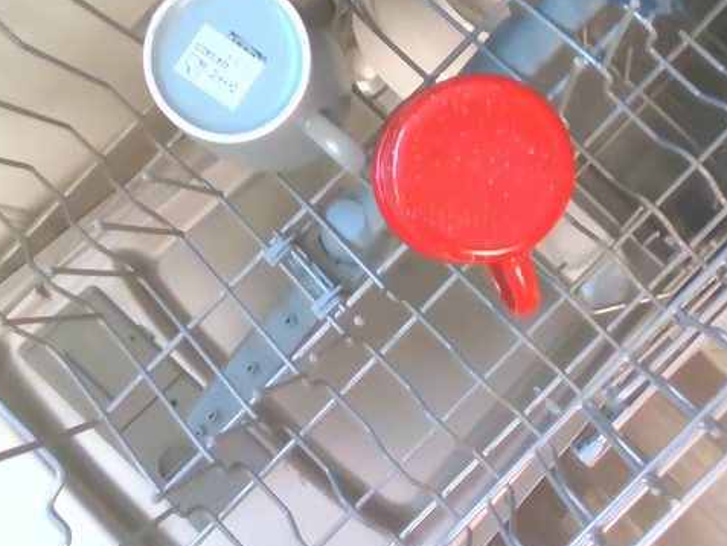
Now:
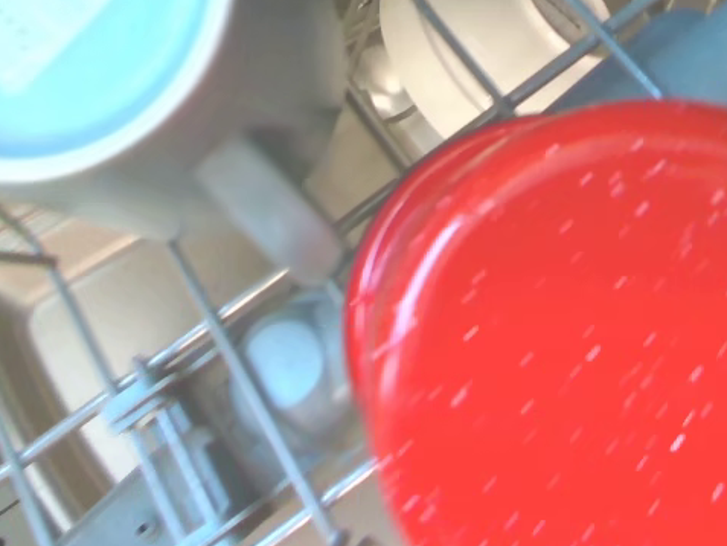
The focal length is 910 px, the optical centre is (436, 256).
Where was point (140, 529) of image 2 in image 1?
[287, 321]
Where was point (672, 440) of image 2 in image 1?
[488, 181]
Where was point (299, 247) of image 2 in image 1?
[347, 155]
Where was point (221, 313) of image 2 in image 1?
[311, 202]
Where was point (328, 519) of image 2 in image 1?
[380, 281]
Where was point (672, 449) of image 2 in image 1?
[489, 183]
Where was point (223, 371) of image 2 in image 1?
[316, 231]
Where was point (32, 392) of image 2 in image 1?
[176, 312]
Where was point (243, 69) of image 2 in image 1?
[315, 85]
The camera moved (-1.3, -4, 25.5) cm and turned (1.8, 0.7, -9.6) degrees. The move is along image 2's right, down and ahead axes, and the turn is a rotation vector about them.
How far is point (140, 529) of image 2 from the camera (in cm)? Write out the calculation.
Same point in image 1: (287, 321)
Lens distortion: small
Without the rotation = (287, 321) rotated by (-1.8, -0.7, 9.6) degrees = (264, 323)
Parallax in y = 323 - 529 = -206 px
Pixels from centre = 323 - 256 = 67 px
Depth = (focal length × move down - pixels from centre × move ahead) / parallax = (910 × (-4) - 67 × 25.5) / (-206) = (-3640 - 1708.5) / (-206) = -5348.5 / (-206) = 26.0 cm
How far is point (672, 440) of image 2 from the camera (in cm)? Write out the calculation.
Same point in image 1: (488, 181)
Lens distortion: small
Without the rotation = (488, 181) rotated by (-1.8, -0.7, 9.6) degrees = (486, 218)
Parallax in y = 218 - 440 = -222 px
Pixels from centre = 218 - 256 = -38 px
Depth = (focal length × move down - pixels from centre × move ahead) / parallax = (910 × (-4) - (-38) × 25.5) / (-222) = (-3640 - (-969)) / (-222) = -2671 / (-222) = 12.0 cm
